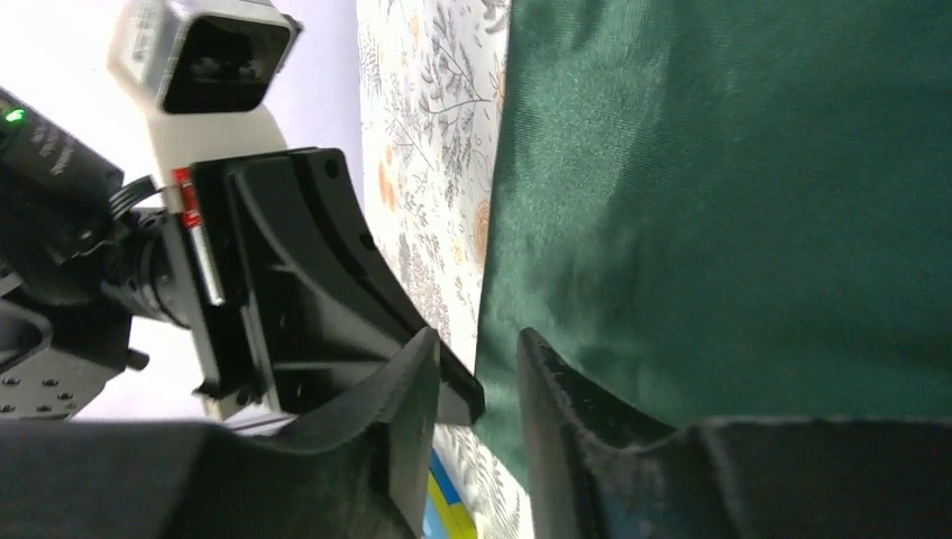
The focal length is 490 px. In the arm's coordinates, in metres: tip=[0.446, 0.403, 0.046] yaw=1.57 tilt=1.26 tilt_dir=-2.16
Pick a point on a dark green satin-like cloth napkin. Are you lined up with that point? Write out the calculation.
Dark green satin-like cloth napkin: at (722, 225)
Going straight down, the gripper lands at: (575, 318)
Gap right in the picture: about 0.054 m
Gap up in the picture: about 0.042 m
Picture right, in the arm's axes = (cos(yaw), sin(yaw)) = (cos(1.57), sin(1.57)) = (0.001, 1.000)
Picture up, in the arm's axes = (-sin(yaw), cos(yaw)) = (-1.000, 0.001)
Move = gap right * picture right + gap up * picture up = 0.054 * (0.001, 1.000) + 0.042 * (-1.000, 0.001) = (-0.042, 0.054) m
Goal = tip + move = (0.446, 0.403) + (-0.042, 0.054) = (0.404, 0.457) m
Length of the move = sqrt((-0.042)^2 + 0.054^2) = 0.068 m
Lined up (within 0.02 m)? 0.068 >= 0.02, so no
